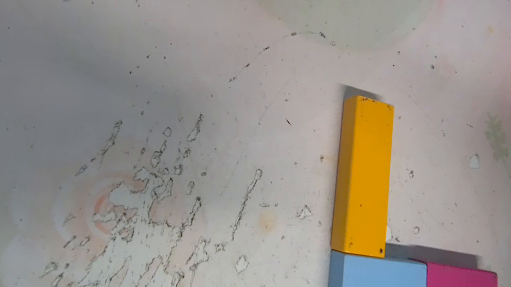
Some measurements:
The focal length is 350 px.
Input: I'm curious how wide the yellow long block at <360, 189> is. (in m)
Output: 0.031m
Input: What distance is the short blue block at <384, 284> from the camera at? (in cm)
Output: 20.6cm
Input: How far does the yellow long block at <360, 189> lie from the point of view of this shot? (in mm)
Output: 209mm
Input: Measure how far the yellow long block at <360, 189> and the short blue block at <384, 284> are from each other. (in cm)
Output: 5.4cm
